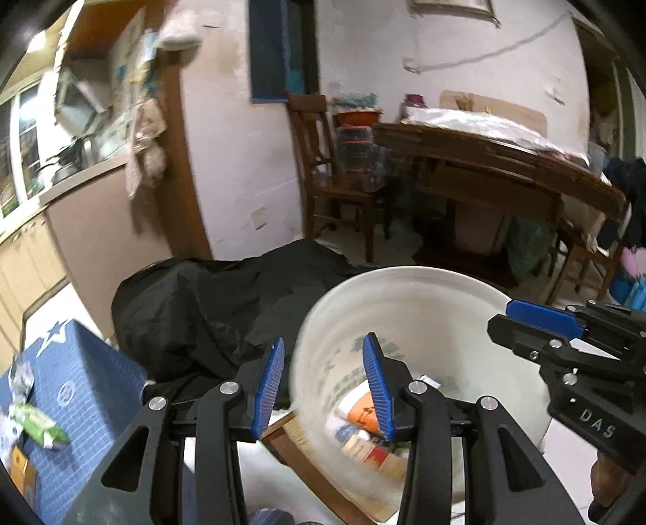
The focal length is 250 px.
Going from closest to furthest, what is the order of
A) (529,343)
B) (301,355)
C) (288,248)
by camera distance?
(529,343) < (301,355) < (288,248)

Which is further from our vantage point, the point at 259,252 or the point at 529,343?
the point at 259,252

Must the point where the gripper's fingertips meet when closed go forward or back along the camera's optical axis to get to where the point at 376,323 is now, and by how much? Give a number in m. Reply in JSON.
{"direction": "forward", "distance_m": 0.185}

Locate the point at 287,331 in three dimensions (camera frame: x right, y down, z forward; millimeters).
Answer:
(-103, 170, 725)

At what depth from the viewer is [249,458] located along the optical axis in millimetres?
542

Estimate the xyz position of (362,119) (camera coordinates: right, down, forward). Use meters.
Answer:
(0.256, -0.985, 1.344)

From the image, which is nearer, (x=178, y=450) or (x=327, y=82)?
(x=178, y=450)

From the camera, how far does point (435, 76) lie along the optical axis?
111.5cm

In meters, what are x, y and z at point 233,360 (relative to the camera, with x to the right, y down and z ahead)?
(-0.283, 0.277, 0.730)

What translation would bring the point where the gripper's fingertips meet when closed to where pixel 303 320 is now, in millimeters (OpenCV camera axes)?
(-56, 104, 621)

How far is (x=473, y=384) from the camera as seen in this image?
27.2cm

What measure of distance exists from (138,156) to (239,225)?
0.552 meters

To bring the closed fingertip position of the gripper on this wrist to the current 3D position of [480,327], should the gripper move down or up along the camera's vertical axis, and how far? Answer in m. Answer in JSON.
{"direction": "down", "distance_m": 0.031}

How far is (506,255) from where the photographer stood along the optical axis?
3.360ft

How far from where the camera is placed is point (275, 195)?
4.007 feet

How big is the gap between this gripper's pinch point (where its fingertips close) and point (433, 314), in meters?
0.221

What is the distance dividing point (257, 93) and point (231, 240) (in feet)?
2.317

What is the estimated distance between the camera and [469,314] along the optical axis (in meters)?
0.265

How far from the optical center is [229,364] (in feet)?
2.448

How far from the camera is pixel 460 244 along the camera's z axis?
3.245 feet

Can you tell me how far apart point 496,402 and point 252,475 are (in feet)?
2.361

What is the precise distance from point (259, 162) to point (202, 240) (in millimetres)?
450

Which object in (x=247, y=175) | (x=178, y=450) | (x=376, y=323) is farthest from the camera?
(x=247, y=175)

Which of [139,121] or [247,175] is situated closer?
[139,121]

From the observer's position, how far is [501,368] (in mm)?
224

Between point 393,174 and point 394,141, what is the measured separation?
36.06 inches

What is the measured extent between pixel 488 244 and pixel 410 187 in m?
0.670
